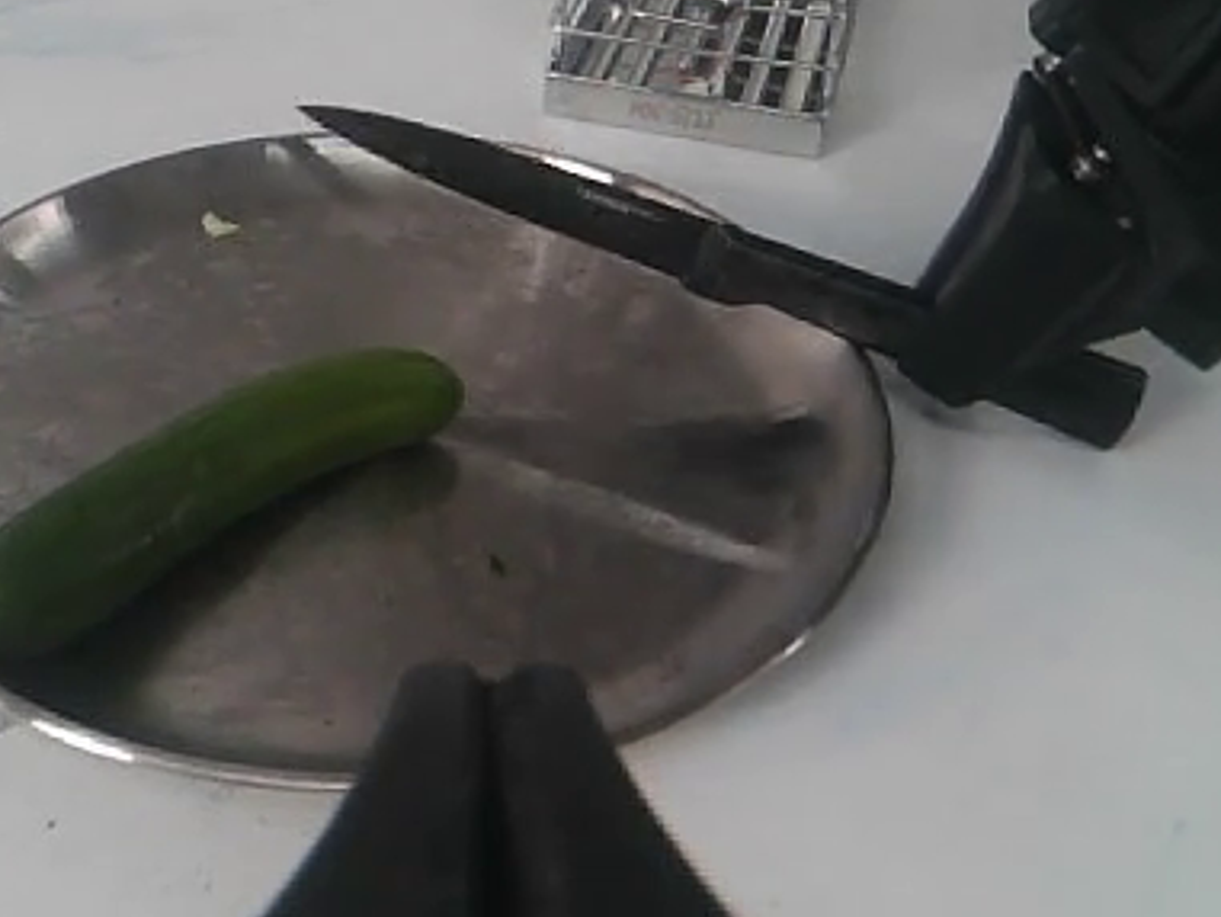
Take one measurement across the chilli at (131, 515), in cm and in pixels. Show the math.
Physical size ≈ 2.9 cm
Edge pixels: (100, 462), (166, 575)
Apparent size = √((166 - 100)² + (575 - 462)²) = 131 px
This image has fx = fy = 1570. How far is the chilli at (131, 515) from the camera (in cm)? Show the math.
Distance from the camera = focal length · physical size / apparent size = 1570 · 2.9 / 131 = 34.8 cm
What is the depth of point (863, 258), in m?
0.486
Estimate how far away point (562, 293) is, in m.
0.440
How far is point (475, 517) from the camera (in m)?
0.374
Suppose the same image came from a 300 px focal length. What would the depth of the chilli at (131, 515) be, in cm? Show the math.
Distance from the camera = focal length · physical size / apparent size = 300 · 2.9 / 131 = 6.6 cm
